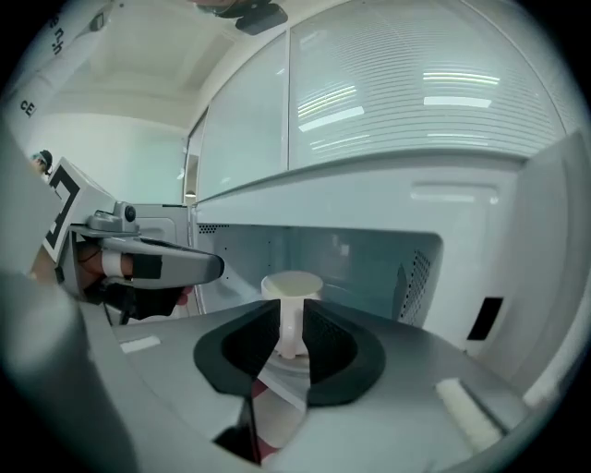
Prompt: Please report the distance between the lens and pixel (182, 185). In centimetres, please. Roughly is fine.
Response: 204 cm

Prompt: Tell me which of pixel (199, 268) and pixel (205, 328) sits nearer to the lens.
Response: pixel (205, 328)

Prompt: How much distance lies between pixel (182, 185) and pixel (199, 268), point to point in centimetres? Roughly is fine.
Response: 293 cm

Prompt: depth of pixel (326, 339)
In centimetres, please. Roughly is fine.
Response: 5 cm

